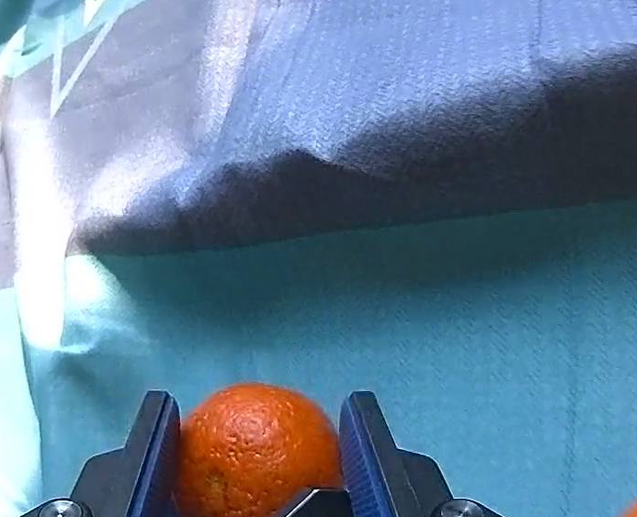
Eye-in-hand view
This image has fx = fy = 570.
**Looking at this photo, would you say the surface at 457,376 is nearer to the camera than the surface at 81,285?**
Yes

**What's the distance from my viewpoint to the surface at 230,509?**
The camera is 0.109 metres from the surface at 230,509.

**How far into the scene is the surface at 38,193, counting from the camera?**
Looks like 0.272 metres.

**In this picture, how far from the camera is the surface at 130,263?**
The camera is 0.202 metres from the surface at 130,263.

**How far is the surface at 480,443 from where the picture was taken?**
I'd say 0.139 metres.

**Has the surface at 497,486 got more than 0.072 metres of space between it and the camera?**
Yes

